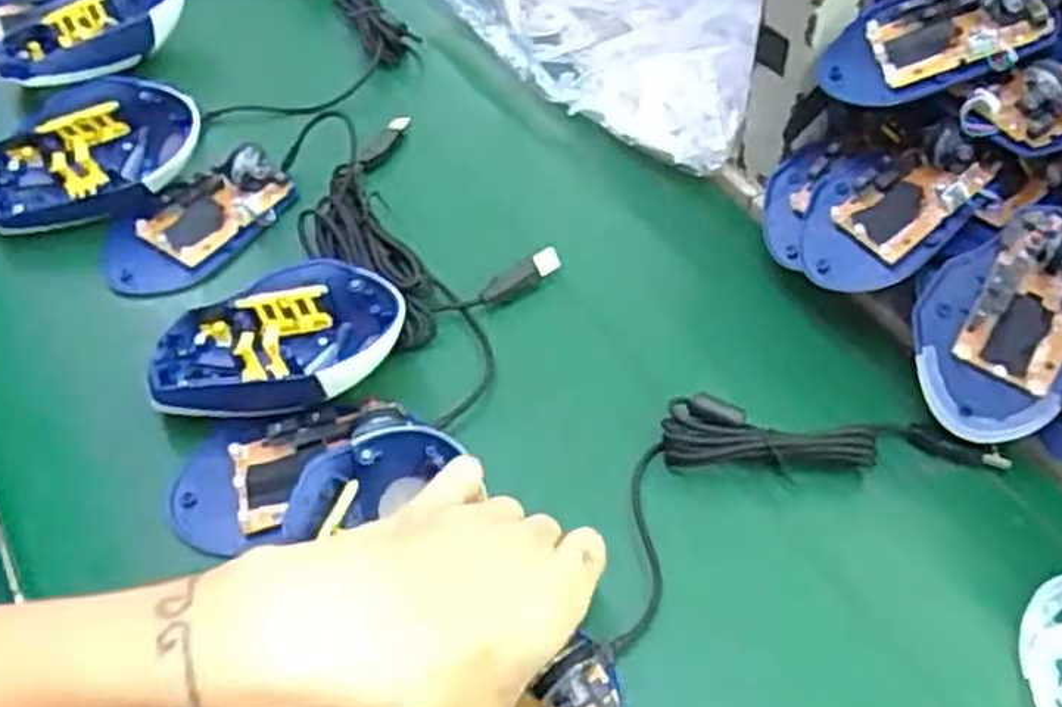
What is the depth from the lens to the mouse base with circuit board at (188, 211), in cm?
53.6
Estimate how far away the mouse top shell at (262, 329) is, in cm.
46.4
